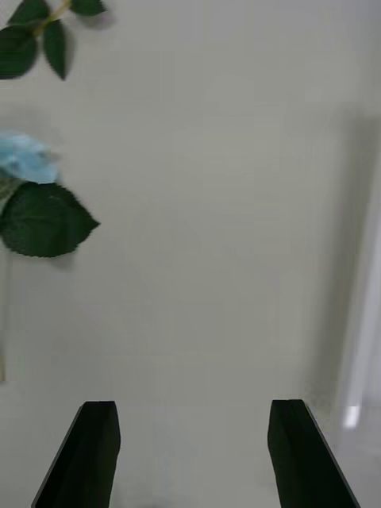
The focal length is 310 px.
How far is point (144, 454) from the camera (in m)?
0.363
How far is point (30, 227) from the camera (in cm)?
33.4
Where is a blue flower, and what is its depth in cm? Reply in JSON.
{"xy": [23, 159], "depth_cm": 33.2}
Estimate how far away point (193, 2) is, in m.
0.302
